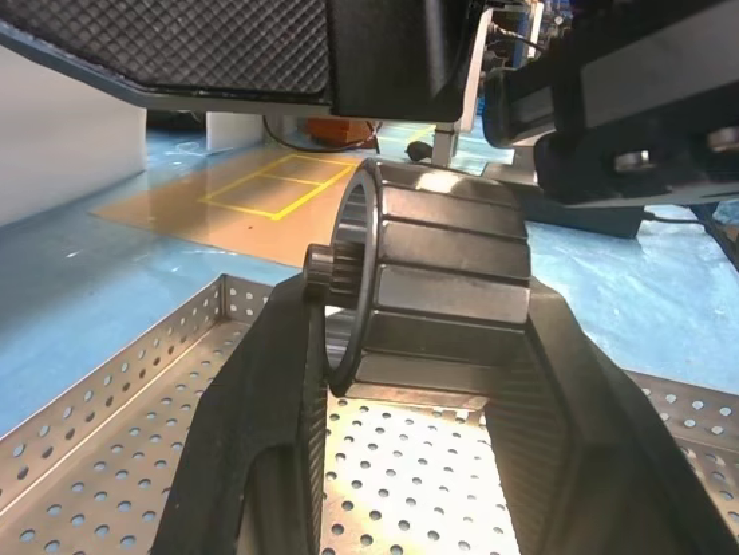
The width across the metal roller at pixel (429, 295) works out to 3.5 centimetres.
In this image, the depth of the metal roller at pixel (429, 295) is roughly 7.0 centimetres.
